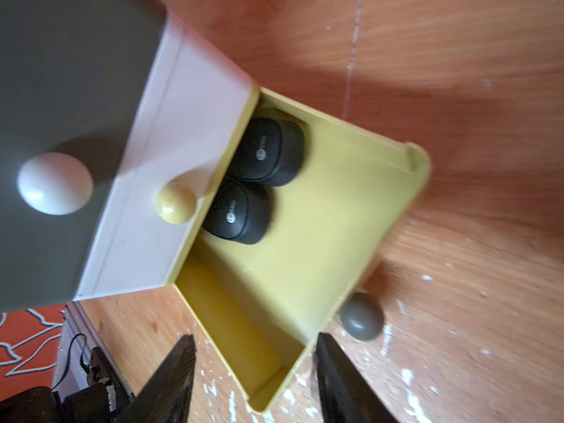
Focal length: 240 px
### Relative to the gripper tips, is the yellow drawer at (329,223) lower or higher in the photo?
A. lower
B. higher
B

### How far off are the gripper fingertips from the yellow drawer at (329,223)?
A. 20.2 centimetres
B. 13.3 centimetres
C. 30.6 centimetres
B

